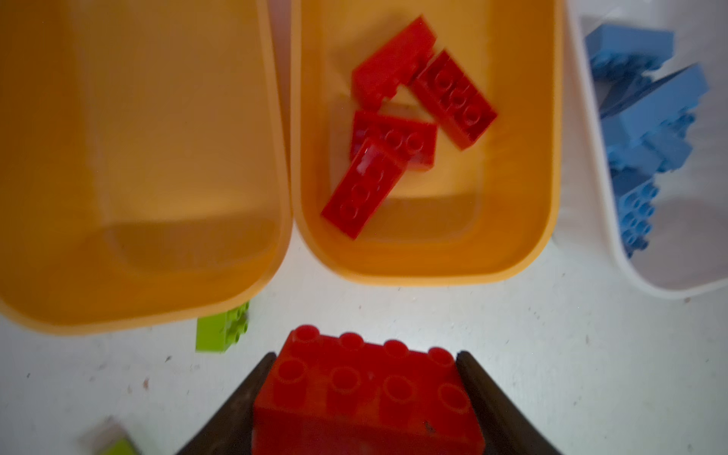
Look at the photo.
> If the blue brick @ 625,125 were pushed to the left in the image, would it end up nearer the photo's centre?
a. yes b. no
a
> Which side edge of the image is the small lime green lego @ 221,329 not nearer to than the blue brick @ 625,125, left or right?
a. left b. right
b
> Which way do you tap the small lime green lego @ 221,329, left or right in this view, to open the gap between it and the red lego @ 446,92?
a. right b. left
b
